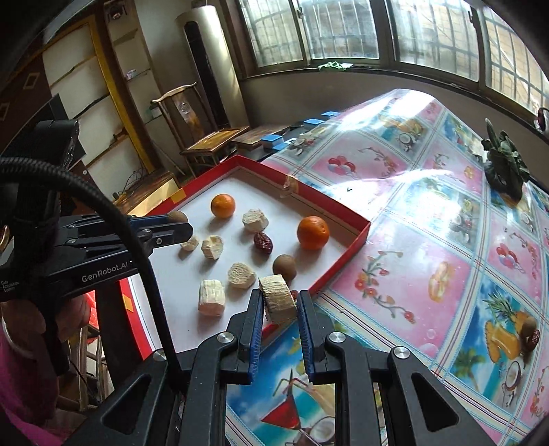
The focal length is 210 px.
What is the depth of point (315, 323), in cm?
8.7
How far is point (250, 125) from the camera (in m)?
1.852
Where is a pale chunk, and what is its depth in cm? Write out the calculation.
Location: (212, 293)
Edge pixels: (198, 297), (225, 298)
Span in pixels = sqrt((225 - 198)^2 + (298 - 297)^2) = 27 px
Physical span ≈ 2.5 cm
Distance from the camera = focal length * physical span / span in pixels = 210 * 2.5 / 27 = 19.4 cm
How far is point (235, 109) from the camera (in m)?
1.589
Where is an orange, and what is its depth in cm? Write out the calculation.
Location: (313, 231)
Edge pixels: (313, 215), (313, 249)
Span in pixels = 249 - 215 = 34 px
Physical span ≈ 3.4 cm
Distance from the camera = focal length * physical span / span in pixels = 210 * 3.4 / 34 = 21.0 cm
